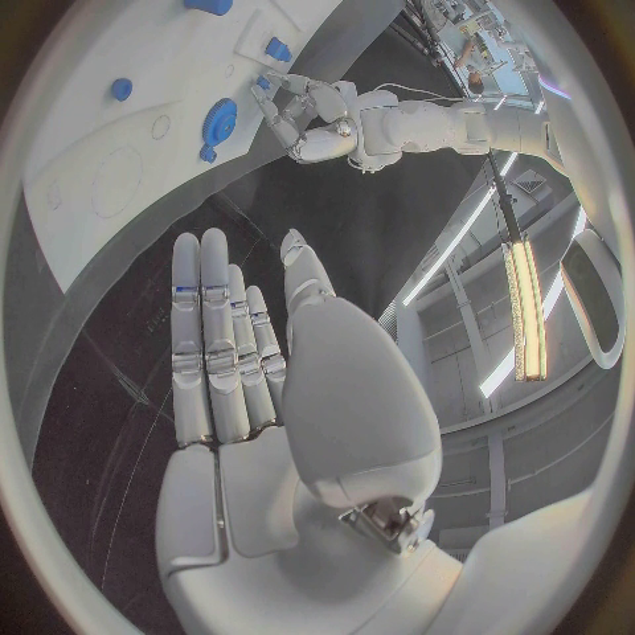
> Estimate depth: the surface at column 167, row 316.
608 mm
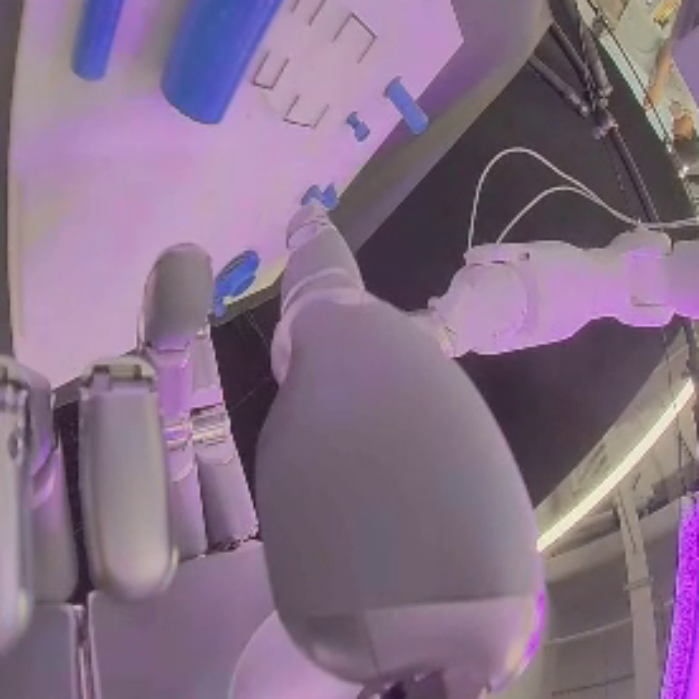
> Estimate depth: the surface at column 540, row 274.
427 mm
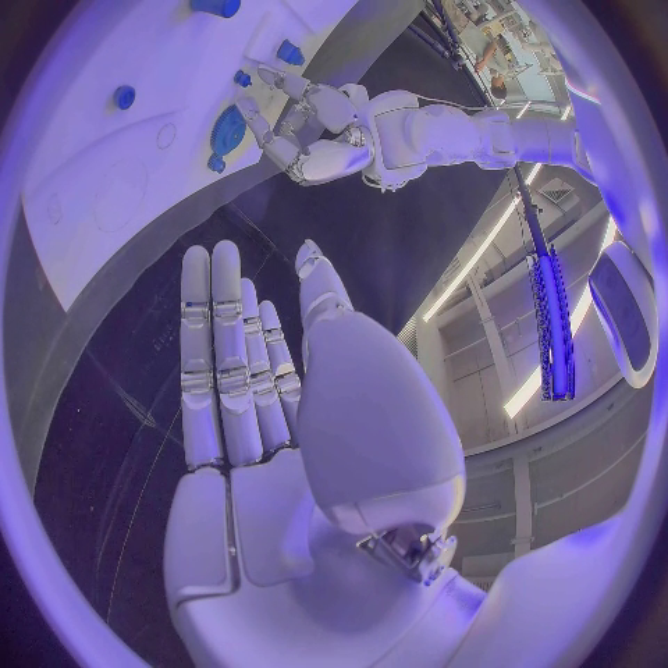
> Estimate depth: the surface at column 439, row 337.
2582 mm
